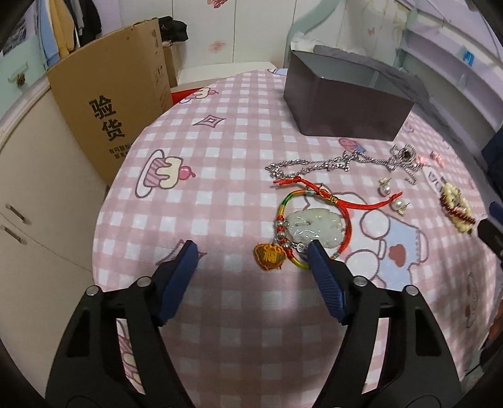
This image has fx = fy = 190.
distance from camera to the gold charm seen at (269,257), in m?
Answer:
0.118
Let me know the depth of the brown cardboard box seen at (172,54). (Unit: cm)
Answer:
74.2
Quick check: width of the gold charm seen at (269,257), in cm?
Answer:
2.0
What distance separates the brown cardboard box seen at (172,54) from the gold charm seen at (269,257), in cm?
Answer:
106.8
